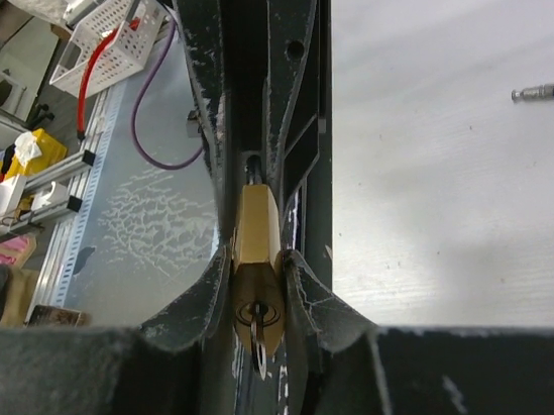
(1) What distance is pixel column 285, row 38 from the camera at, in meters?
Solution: It's 0.164 meters away.
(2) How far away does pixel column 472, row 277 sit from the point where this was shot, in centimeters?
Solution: I'd say 33.1 centimeters.
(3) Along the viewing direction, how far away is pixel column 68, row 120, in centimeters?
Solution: The camera is 330.4 centimeters from pixel column 68, row 120.
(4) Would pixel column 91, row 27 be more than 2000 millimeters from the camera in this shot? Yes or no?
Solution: no
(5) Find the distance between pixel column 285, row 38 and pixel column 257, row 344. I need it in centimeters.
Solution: I get 12.1 centimeters.
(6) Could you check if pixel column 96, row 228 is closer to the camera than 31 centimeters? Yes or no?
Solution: no
